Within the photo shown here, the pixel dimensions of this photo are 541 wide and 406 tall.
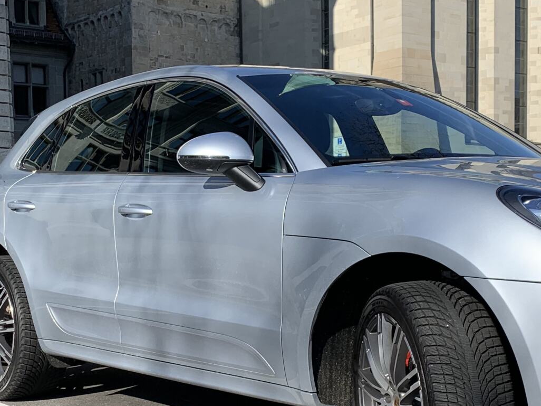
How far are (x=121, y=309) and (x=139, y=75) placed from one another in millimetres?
1198

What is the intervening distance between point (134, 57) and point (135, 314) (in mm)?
38070

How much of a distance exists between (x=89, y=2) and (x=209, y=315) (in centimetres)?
4235

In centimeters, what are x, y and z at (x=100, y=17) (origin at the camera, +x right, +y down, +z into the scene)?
(-661, -719, 4453)

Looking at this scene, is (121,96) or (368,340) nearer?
(368,340)

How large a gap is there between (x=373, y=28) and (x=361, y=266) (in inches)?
1420

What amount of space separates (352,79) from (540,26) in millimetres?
39876

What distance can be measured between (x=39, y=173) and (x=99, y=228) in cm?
84

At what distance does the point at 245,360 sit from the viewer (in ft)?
14.5

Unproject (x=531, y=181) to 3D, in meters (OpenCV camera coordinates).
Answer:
(0.89, -0.07, 3.81)

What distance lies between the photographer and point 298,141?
14.6 feet

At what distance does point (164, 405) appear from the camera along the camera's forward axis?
19.7 ft

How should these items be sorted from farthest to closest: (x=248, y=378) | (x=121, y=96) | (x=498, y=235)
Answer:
(x=121, y=96) > (x=248, y=378) > (x=498, y=235)

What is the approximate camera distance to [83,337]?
214 inches

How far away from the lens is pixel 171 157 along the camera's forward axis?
5.04 m

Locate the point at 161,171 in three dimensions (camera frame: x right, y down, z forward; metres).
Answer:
(-0.49, -0.14, 5.07)

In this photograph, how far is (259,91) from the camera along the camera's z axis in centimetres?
477

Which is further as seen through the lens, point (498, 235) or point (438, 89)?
point (438, 89)

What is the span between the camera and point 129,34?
139ft

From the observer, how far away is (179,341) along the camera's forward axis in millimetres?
4750

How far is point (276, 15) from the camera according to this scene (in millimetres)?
44067

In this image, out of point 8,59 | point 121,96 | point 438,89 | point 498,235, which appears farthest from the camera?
point 438,89

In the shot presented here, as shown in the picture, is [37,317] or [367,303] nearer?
[367,303]
